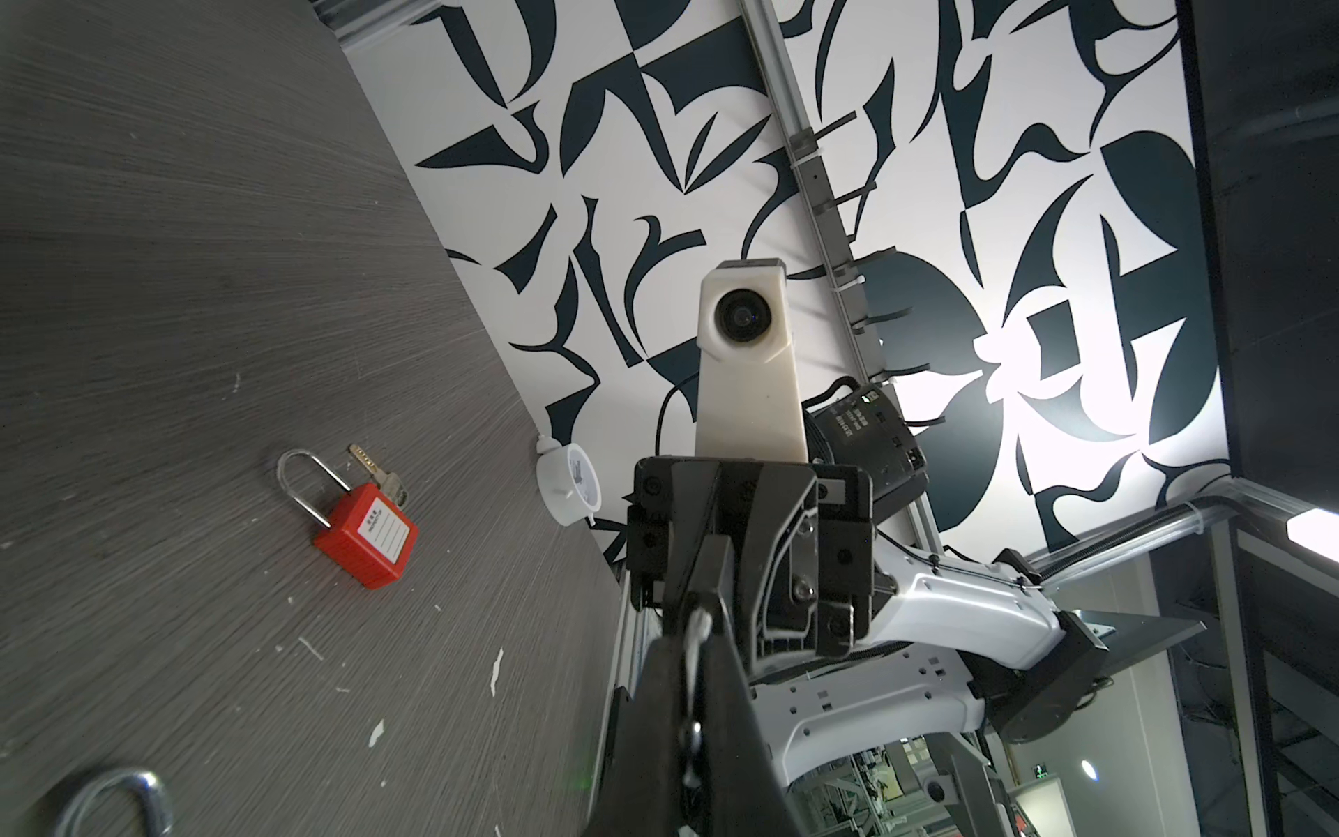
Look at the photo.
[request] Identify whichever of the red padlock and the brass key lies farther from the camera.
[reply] The brass key.
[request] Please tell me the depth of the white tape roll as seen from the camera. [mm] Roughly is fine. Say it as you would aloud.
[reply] Five hundred forty-three millimetres.
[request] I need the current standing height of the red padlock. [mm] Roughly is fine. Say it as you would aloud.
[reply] Twenty-one millimetres.
